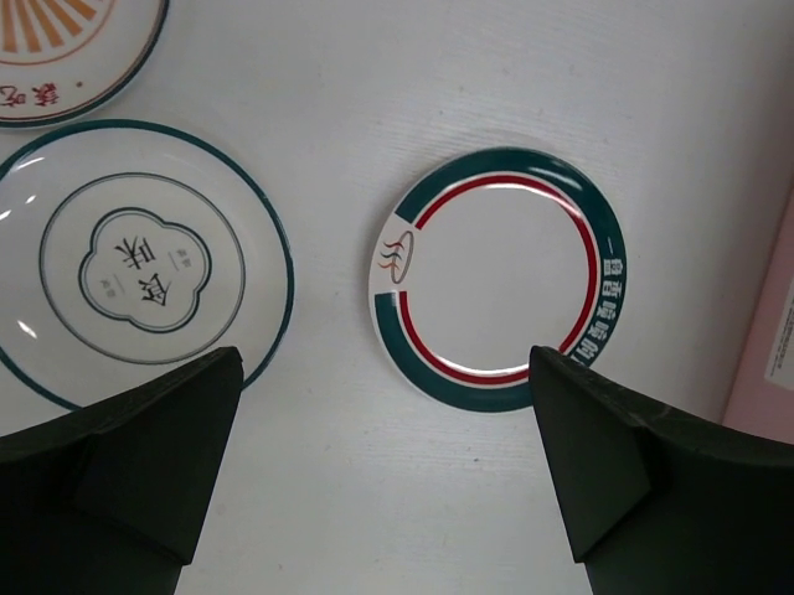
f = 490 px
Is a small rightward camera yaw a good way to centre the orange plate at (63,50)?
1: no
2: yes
1
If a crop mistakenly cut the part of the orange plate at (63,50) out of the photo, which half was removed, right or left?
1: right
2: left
2
